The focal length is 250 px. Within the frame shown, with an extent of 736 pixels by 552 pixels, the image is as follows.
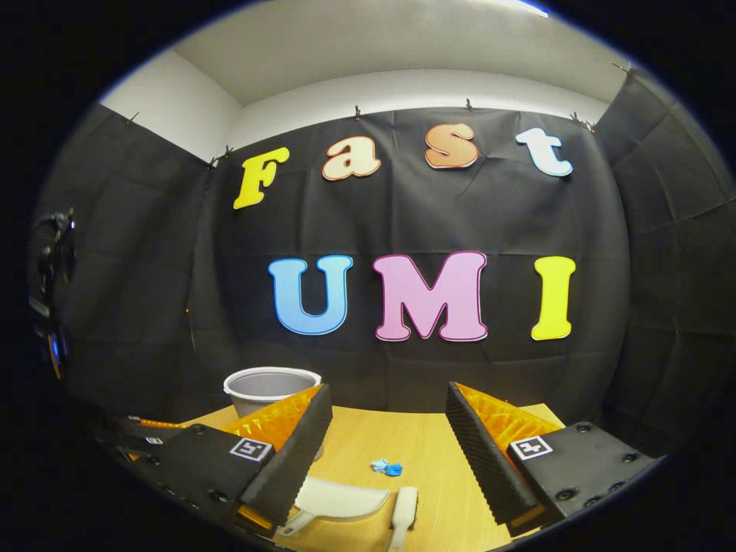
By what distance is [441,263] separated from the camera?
0.700 m

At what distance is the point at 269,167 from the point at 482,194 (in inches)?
34.63

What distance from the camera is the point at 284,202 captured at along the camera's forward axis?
0.886 meters

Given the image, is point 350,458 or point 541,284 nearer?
point 350,458

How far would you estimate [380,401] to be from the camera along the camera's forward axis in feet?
2.411

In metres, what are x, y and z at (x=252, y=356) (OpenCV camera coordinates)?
(-0.481, 0.368, 0.878)

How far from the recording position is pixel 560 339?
565 millimetres

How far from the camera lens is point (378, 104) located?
87.7cm

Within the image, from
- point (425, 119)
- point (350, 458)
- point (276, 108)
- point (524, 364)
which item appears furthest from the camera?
point (276, 108)

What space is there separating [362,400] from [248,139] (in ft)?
5.132

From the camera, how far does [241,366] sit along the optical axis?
0.884m

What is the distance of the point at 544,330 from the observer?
584 millimetres

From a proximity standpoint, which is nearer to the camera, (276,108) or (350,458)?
(350,458)

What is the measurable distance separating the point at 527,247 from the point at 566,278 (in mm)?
175

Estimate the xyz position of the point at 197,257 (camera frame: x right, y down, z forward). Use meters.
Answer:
(-0.825, -0.108, 0.966)

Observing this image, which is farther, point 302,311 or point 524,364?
point 302,311

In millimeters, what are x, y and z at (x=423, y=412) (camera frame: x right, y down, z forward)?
(181, 524, 689)

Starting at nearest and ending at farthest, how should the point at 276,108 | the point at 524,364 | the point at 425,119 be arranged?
the point at 524,364
the point at 425,119
the point at 276,108

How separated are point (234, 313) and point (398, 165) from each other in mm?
919

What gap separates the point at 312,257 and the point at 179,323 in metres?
0.752

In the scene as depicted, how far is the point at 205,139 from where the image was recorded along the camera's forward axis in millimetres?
993

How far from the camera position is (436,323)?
692 millimetres

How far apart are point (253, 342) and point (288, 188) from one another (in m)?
0.714
